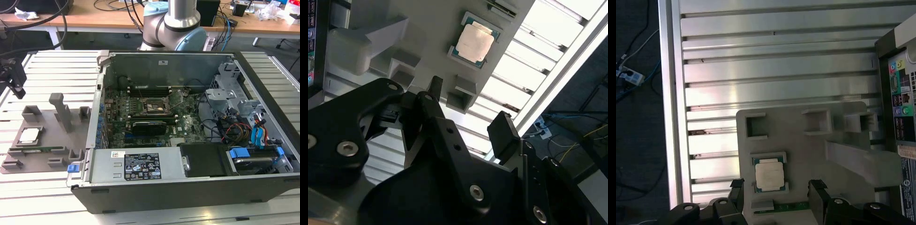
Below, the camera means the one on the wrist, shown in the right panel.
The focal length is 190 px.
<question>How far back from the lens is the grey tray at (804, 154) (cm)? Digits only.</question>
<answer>30.2</answer>
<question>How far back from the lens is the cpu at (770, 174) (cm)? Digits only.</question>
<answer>28.4</answer>
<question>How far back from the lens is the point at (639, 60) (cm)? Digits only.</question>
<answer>111.7</answer>
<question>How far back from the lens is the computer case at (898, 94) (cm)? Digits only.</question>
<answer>28.3</answer>
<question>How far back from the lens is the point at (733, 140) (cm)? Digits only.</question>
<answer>30.6</answer>
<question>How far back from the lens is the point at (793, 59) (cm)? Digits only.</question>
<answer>31.4</answer>
